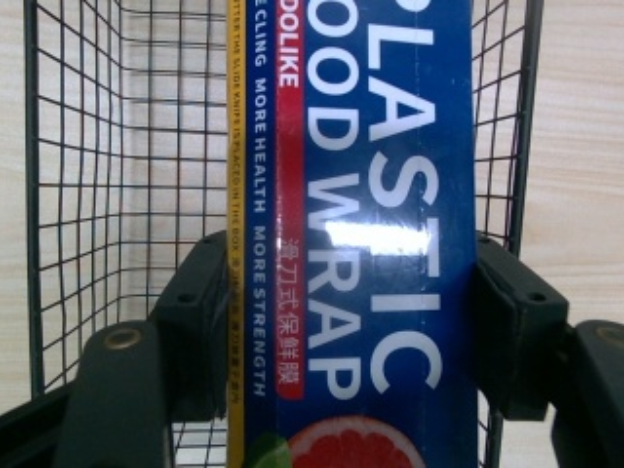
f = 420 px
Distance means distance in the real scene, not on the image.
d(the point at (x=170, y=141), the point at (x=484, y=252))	155 mm
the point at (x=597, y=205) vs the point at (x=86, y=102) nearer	the point at (x=86, y=102)
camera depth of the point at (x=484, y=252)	89 mm
